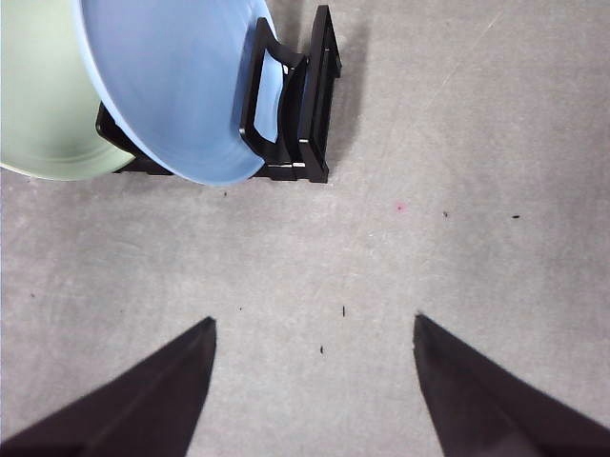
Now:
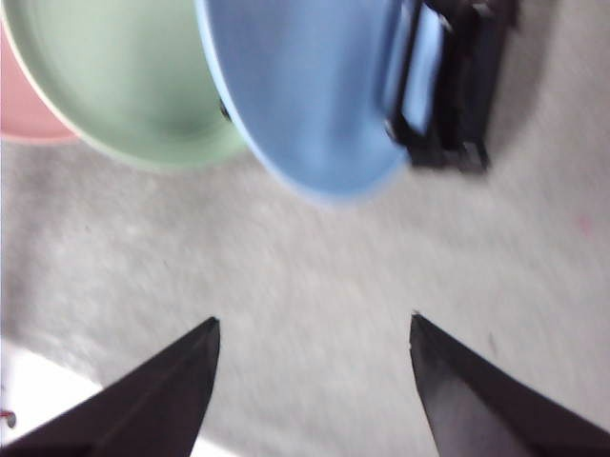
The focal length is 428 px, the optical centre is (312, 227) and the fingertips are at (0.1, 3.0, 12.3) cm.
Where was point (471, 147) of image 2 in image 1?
[310, 153]
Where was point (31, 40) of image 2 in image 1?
out of view
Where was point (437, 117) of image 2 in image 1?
[285, 136]
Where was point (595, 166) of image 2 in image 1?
[403, 168]
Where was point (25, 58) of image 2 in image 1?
out of view
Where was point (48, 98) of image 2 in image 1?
out of view
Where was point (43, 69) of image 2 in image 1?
out of view
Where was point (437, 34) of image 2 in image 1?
[280, 77]
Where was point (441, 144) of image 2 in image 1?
[290, 157]
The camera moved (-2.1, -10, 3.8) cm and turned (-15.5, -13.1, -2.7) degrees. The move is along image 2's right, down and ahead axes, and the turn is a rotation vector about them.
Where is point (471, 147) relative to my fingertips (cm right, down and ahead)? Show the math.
Same point in image 1: (310, 153)
Lens distortion: small
Corrected for the turn = (310, 153) rotated by (15.5, 13.1, 2.7) degrees = (421, 23)
Shift in y = 23 - 147 = -124 px
Pixels from centre = 23 - 227 = -204 px
Depth = (focal length · move down - pixels from centre · move ahead) / shift = (428 · (-10) - (-204) · 3.8) / (-124) = (-4280 - (-775.2)) / (-124) = -3504.8 / (-124) = 28.3 cm
Right of the camera = (x - centre x) · depth / focal length = (471 - 312) · 28.3 / 428 = 10.5 cm
Down from the camera = (y - centre y) · depth / focal length = (147 - 227) · 28.3 / 428 = -5.3 cm
Offset = (right, down, depth) - fingertips = (10.5, -5.3, 28.3) - (0.1, 3.0, 12.3) = (10.4, -8.3, 16.0) cm
Between the fingers? no
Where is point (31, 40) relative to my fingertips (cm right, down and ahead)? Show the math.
Same point in image 1: out of view, so can't triangulate
Depth ≈ 26.1 cm
Right of the camera = (x - centre x) · depth / focal length = (31 - 312) · 26.1 / 428 = -17.1 cm
Down from the camera = (y - centre y) · depth / focal length = (40 - 227) · 26.1 / 428 = -11.4 cm
Offset = (right, down, depth) - fingertips = (-17.1, -11.4, 26.1) - (0.1, 3.0, 12.3) = (-17.2, -14.4, 13.8) cm
Between the fingers? no
